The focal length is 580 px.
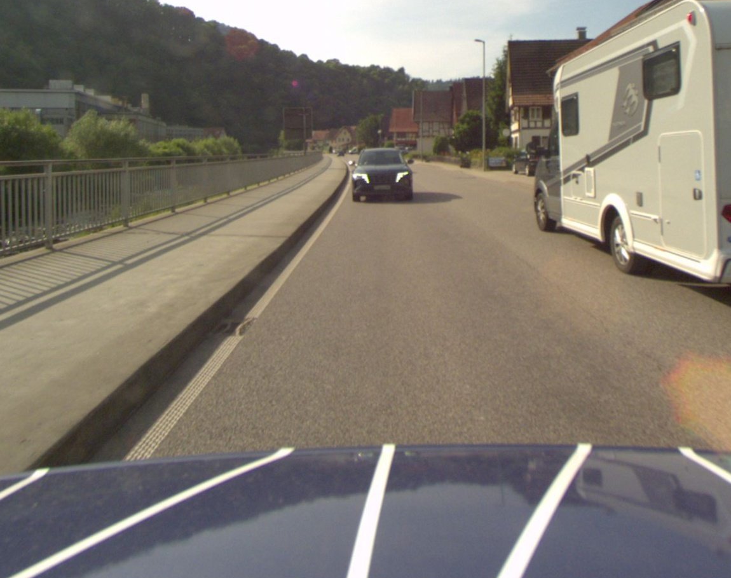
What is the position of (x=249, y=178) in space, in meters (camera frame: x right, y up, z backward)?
(-4.02, 3.87, -20.04)

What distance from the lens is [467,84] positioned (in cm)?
6416

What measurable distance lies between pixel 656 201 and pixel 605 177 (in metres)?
1.38

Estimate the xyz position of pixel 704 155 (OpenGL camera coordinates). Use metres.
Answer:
(2.84, 1.09, -4.60)

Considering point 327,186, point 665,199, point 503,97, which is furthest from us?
point 503,97

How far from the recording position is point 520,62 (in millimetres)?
44188

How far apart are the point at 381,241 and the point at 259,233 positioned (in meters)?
2.27

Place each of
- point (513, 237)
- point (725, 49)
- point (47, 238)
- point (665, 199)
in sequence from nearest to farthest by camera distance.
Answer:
1. point (725, 49)
2. point (665, 199)
3. point (47, 238)
4. point (513, 237)

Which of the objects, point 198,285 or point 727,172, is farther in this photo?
point 198,285

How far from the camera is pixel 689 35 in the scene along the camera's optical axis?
4.52 metres

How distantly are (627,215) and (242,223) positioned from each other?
8020mm

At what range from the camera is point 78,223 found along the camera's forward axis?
28.7ft

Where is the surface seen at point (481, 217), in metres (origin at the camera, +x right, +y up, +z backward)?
(2.79, 1.71, -13.73)

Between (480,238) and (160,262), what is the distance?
18.7 ft

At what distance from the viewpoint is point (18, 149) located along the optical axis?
56279 mm

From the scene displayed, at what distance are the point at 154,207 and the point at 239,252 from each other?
3.69 meters

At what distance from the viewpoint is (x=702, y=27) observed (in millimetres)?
4324

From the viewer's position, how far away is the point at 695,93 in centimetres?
457

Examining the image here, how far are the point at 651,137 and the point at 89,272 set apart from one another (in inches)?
263

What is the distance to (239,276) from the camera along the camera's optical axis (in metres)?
7.38

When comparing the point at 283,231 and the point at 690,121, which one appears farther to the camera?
the point at 283,231

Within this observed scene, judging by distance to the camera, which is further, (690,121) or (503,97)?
(503,97)

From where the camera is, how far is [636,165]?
5909mm
